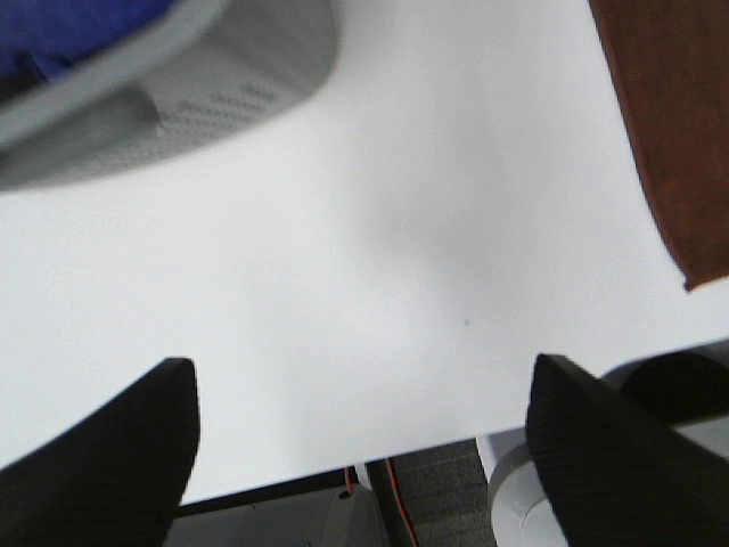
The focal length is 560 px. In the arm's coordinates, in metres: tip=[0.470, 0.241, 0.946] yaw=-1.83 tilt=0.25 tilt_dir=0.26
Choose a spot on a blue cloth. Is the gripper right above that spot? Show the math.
Blue cloth: pixel (47, 34)
Going straight down, the gripper lands at: (401, 250)
Gap right in the image ~ -0.160 m
Gap up in the image ~ 0.105 m
Image right, in the arm's axes = (cos(yaw), sin(yaw)) = (cos(-1.83), sin(-1.83)) = (-0.256, -0.967)
Image up, in the arm's axes = (-sin(yaw), cos(yaw)) = (0.967, -0.256)
Move = gap right * image right + gap up * image up = -0.160 * (-0.256, -0.967) + 0.105 * (0.967, -0.256) = (0.142, 0.128) m
New position = tip + move = (0.470, 0.241) + (0.142, 0.128) = (0.612, 0.369) m
Length of the move = sqrt(0.142**2 + 0.128**2) = 0.191 m
Lined up (within 0.02 m)? 0.191 >= 0.02, so no
